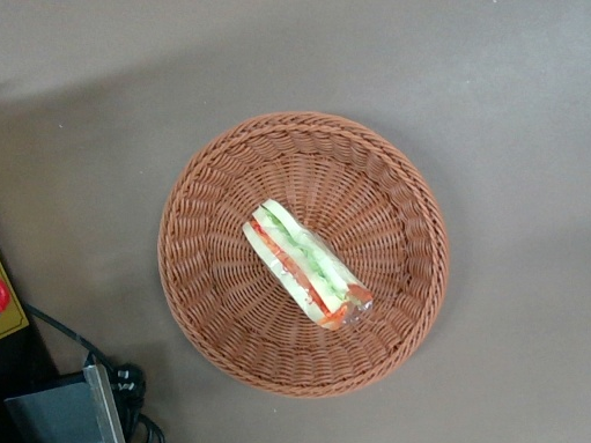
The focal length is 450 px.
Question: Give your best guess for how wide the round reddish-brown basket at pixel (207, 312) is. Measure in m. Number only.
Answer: 0.294

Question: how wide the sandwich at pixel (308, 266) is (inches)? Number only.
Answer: 2.1

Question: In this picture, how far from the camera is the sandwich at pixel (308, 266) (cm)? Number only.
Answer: 41.2

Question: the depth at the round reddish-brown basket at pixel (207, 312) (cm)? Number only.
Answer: 49.7

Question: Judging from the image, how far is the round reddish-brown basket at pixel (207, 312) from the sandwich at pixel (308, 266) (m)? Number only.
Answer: 0.154

